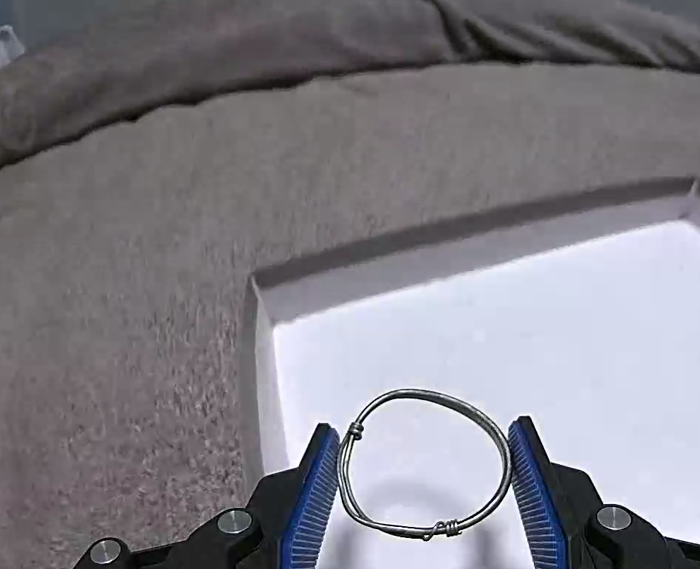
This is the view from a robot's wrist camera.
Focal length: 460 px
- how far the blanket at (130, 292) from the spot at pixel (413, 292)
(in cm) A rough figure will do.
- 19cm
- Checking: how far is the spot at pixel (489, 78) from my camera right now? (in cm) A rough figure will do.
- 53cm
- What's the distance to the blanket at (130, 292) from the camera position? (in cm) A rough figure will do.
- 28cm
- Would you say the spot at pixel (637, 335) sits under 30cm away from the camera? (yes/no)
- yes
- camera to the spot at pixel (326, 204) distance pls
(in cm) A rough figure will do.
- 33cm
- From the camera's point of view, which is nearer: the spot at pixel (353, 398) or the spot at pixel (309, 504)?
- the spot at pixel (309, 504)
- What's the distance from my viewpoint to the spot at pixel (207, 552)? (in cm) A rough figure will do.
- 7cm
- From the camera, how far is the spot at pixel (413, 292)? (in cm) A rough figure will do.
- 24cm
